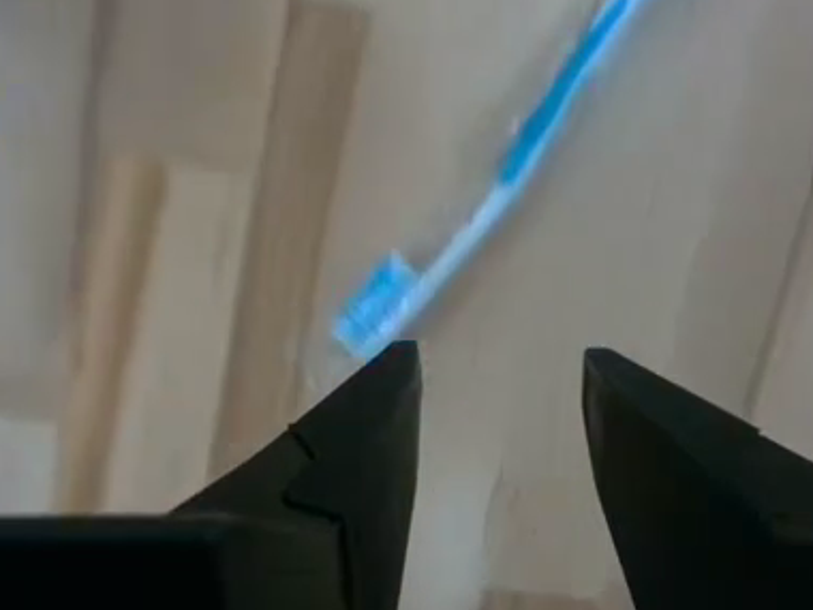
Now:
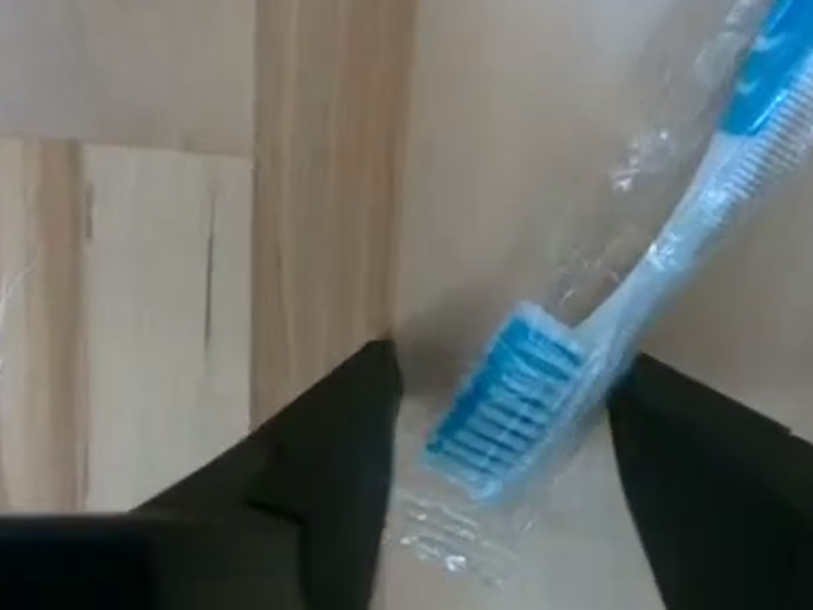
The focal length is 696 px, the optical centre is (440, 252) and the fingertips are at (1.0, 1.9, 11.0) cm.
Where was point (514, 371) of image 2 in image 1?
[383, 292]
